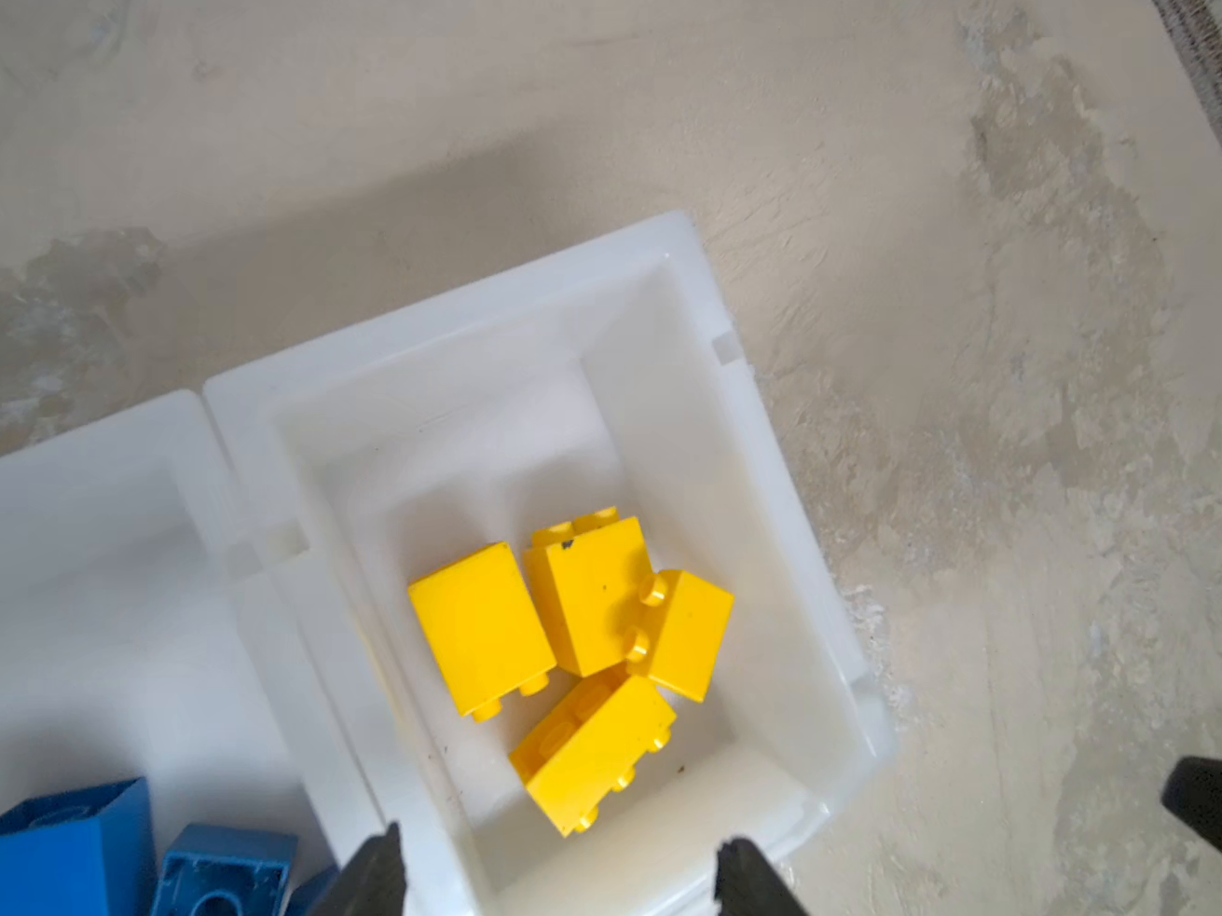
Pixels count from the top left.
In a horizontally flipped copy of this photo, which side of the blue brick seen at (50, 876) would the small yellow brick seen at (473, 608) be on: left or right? left
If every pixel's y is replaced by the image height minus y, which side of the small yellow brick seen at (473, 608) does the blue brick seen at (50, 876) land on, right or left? left
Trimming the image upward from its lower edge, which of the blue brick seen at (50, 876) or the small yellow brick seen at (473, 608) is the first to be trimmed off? the blue brick
